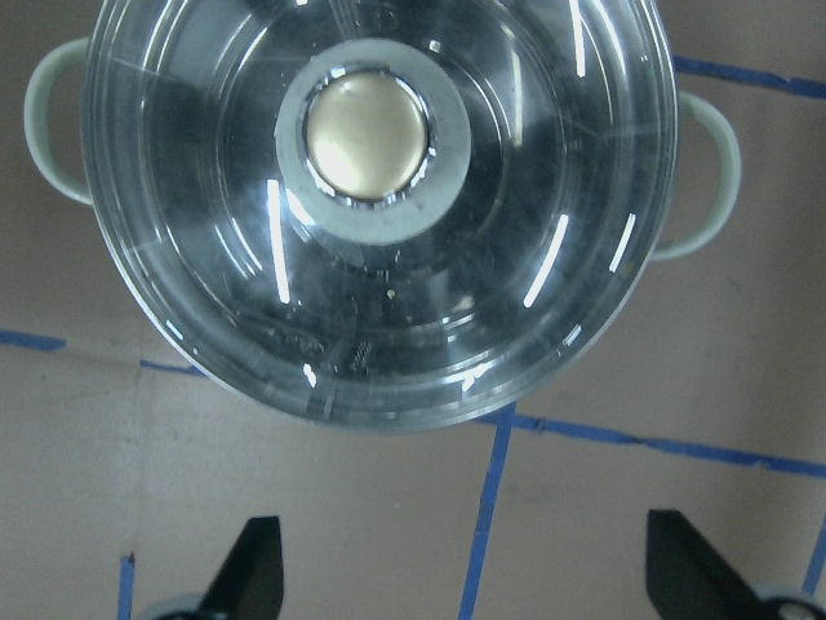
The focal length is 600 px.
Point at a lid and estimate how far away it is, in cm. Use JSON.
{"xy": [382, 209], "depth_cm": 19.9}
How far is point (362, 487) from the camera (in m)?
0.415
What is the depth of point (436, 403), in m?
0.273
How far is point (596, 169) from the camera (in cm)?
28.1
